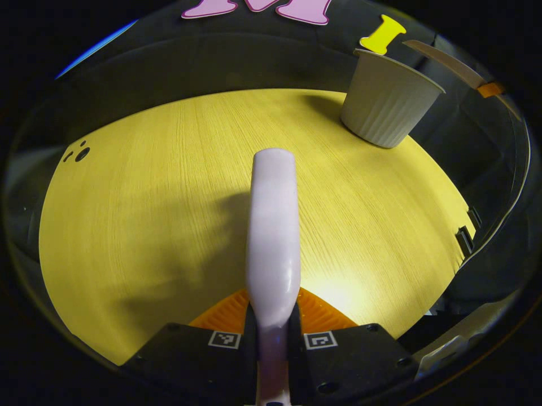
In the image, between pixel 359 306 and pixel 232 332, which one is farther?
pixel 359 306

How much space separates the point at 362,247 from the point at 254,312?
0.17 meters

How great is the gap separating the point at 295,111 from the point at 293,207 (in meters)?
0.33

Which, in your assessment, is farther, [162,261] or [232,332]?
[162,261]

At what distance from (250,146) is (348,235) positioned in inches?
8.19

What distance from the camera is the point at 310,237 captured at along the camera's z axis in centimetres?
20.7

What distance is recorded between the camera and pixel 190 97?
0.34 metres

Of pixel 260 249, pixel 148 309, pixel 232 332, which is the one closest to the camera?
pixel 232 332

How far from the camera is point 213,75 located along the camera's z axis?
0.30 meters

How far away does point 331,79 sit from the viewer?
1.397 feet

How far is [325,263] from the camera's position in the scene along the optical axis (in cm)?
19.2

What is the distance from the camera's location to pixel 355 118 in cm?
31.1

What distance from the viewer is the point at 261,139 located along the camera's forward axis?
28.6 centimetres

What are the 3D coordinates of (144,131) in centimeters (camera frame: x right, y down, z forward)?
(-25.6, -16.9, 27.4)

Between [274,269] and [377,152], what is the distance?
0.36 m

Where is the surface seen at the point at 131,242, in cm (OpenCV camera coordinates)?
(-17.5, 5.5, 17.1)

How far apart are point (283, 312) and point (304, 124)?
35.2 cm

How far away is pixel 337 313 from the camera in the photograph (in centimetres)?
8.9

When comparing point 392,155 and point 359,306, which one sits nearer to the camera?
point 359,306

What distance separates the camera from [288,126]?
317mm

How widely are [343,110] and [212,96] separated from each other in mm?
314

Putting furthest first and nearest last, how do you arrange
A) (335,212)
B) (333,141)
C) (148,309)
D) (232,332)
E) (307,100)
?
(307,100)
(333,141)
(335,212)
(148,309)
(232,332)

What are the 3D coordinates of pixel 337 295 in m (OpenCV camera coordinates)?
(0.077, 0.120, 0.172)
